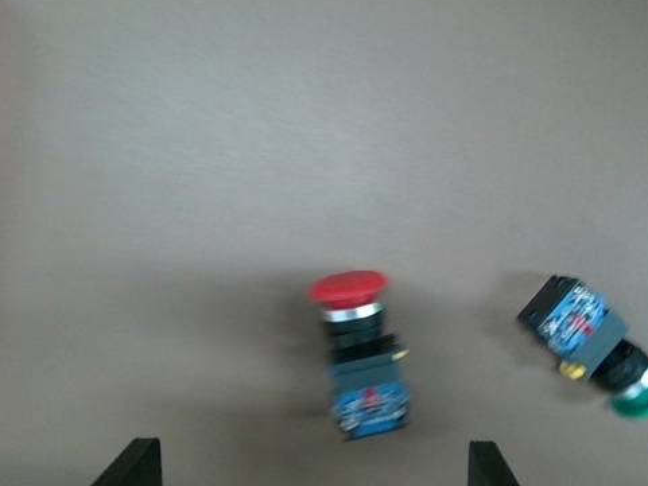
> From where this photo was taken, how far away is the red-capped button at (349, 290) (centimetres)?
about 25.1 cm
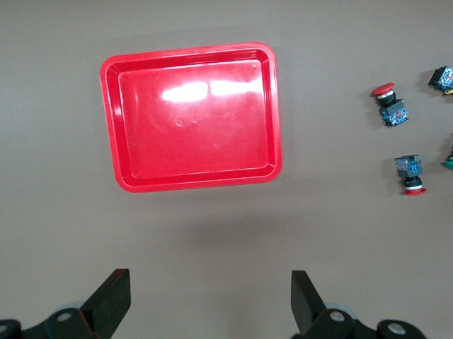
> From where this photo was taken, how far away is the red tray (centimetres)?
about 54.8 cm
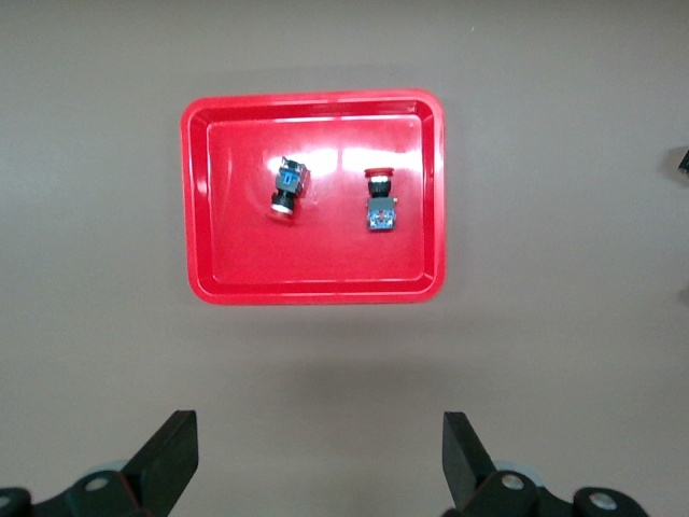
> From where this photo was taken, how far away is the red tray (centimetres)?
about 56.5 cm
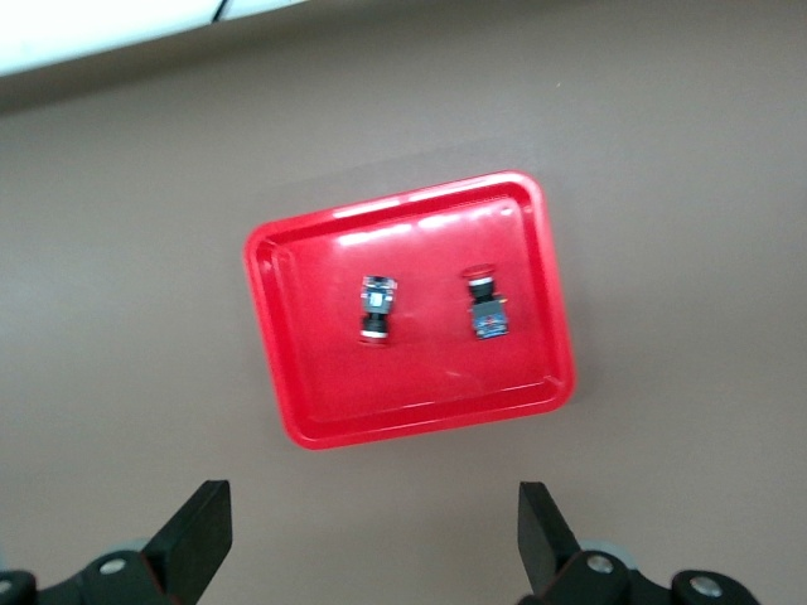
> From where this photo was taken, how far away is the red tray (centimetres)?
about 57.6 cm
